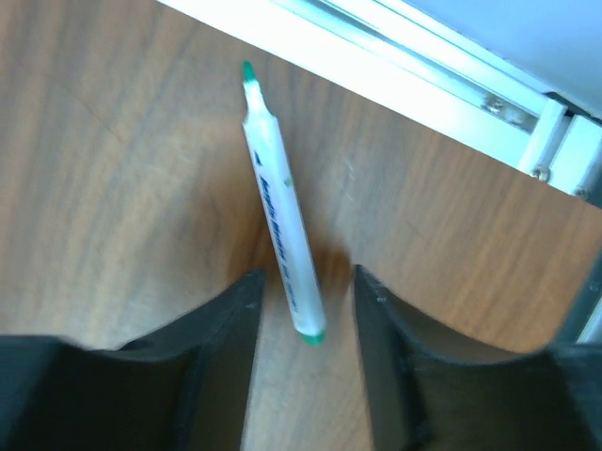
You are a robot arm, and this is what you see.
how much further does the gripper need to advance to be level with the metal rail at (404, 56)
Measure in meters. 0.076 m
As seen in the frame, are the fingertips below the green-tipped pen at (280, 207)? yes
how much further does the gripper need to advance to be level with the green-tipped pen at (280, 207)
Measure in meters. 0.015 m
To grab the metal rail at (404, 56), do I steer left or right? right
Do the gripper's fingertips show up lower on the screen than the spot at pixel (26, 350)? no
